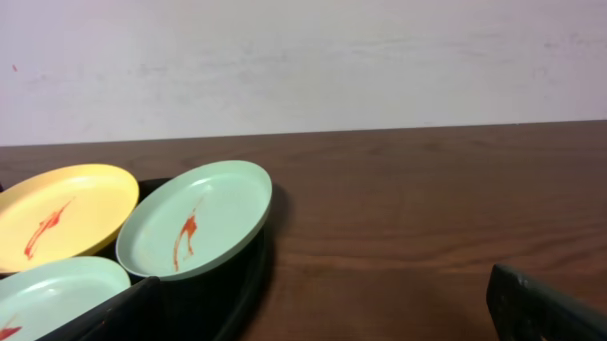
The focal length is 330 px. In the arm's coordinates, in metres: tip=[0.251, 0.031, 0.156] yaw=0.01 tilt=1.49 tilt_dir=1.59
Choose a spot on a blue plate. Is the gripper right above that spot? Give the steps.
Blue plate: pixel (195, 220)
Where the gripper would land: below the picture
Offset right in the picture ≈ -0.159 m
Offset up in the picture ≈ 0.243 m
Picture right, in the arm's axes = (cos(yaw), sin(yaw)) = (cos(0.01), sin(0.01)) = (1.000, 0.010)
Picture up, in the arm's axes = (-sin(yaw), cos(yaw)) = (-0.010, 1.000)
Move = offset right × picture right + offset up × picture up = -0.159 × (1.000, 0.010) + 0.243 × (-0.010, 1.000) = (-0.161, 0.241) m
New position = tip + move = (0.251, 0.031) + (-0.161, 0.241) = (0.090, 0.272) m
Length of the move = √((-0.161)² + 0.241²) = 0.290 m
Lined up (within 0.02 m)? 0.290 ≥ 0.02, so no
